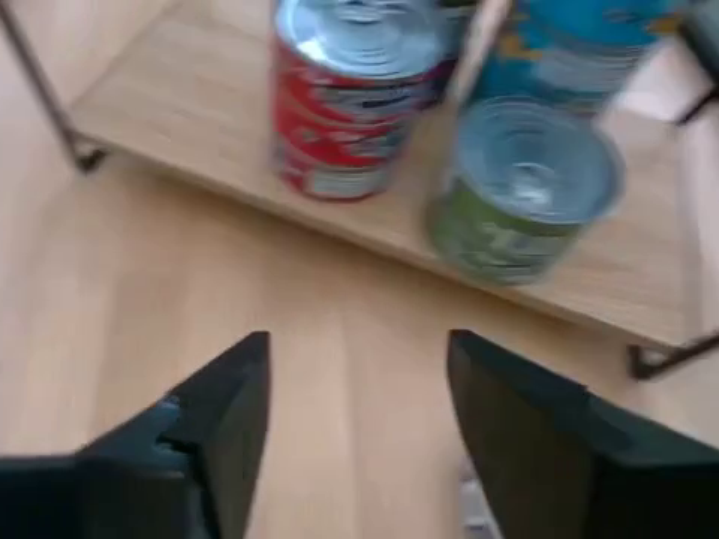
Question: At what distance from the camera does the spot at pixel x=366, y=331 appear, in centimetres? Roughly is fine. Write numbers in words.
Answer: Thirty-one centimetres.

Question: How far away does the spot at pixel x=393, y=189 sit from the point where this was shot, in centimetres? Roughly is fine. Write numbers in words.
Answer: Thirty-one centimetres.

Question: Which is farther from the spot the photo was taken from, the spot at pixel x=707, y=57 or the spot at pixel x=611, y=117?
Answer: The spot at pixel x=707, y=57.

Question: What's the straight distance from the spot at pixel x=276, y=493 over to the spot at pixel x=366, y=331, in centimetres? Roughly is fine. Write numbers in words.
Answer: Eleven centimetres.

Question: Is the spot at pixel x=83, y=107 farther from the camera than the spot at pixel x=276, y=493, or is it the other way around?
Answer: The spot at pixel x=83, y=107.

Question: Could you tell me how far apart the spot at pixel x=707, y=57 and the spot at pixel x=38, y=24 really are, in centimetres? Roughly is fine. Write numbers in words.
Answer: Sixty-four centimetres.

